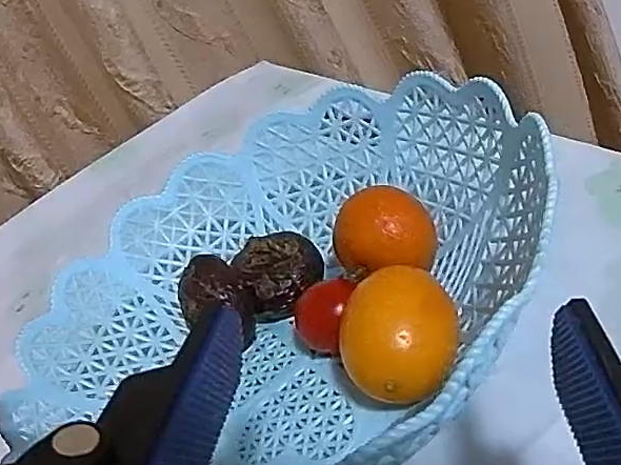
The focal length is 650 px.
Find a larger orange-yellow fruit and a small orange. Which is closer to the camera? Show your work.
Larger orange-yellow fruit: pixel (399, 336), depth ≈ 18.0 cm
Small orange: pixel (385, 230), depth ≈ 23.2 cm
Comparison: 18.0 < 23.2
Closer: larger orange-yellow fruit
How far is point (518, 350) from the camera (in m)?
0.195
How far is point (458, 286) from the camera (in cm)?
22.8
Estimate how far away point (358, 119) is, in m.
0.285
